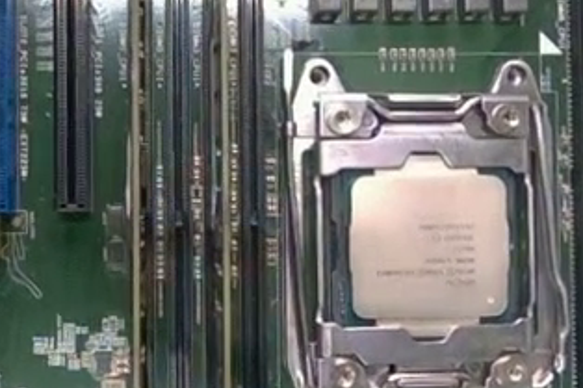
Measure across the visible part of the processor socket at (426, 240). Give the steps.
True size ≈ 7.5 cm
Endpoints: (282, 244), (555, 238)
Size in the image = √((555 - 282)² + (244 - 238)²) = 273 px
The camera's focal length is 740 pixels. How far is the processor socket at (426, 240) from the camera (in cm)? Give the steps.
Distance from the camera = focal length × true size / size in the image = 740 × 7.5 / 273 = 20.3 cm
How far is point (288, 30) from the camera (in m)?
0.205
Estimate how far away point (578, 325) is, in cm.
20.5
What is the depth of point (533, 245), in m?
0.201
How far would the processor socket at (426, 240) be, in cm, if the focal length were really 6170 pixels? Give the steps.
Distance from the camera = focal length × true size / size in the image = 6170 × 7.5 / 273 = 169.5 cm
